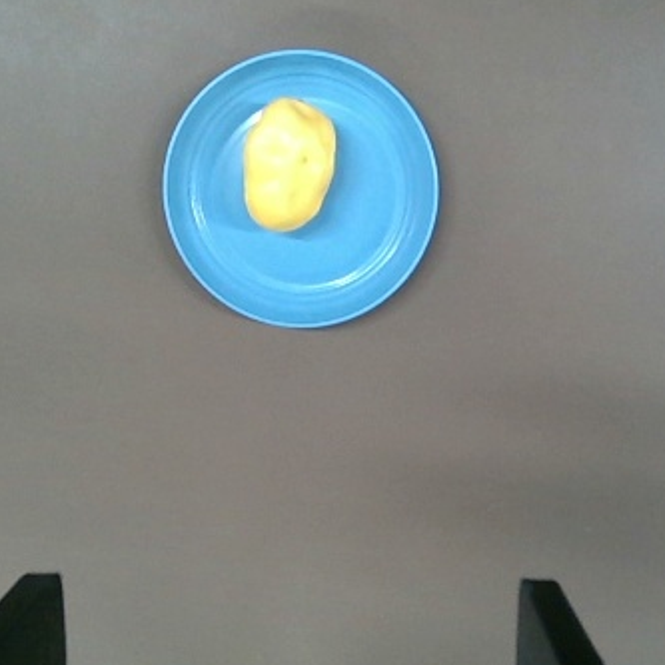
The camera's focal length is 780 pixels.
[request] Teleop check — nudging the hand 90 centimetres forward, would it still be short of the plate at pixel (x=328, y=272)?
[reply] No.
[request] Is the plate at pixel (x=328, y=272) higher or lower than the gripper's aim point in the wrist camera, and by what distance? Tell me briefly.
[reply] 4.2 centimetres up in the tool frame.
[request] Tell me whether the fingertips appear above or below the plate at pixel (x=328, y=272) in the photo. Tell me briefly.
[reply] In the photo, the fingertips are below the plate at pixel (x=328, y=272).
